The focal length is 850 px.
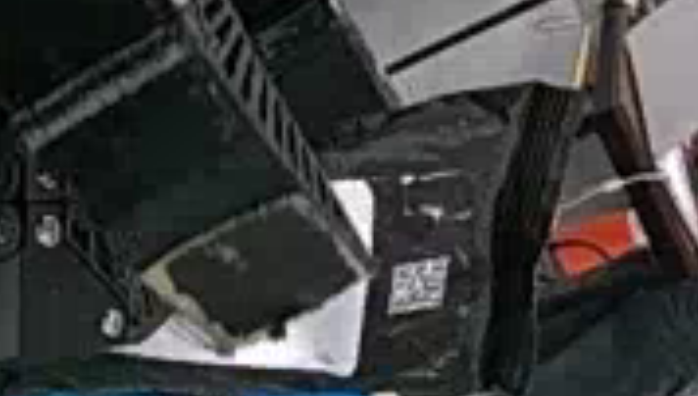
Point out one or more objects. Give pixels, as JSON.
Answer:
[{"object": "black-and-white speckled code", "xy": [417, 288]}, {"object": "white label", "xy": [335, 335]}, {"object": "black packet", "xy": [472, 150]}]

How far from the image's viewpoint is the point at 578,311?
1.562m

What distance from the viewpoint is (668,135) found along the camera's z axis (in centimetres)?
130.3

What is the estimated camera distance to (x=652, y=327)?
1456mm

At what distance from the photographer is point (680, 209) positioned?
1372 millimetres
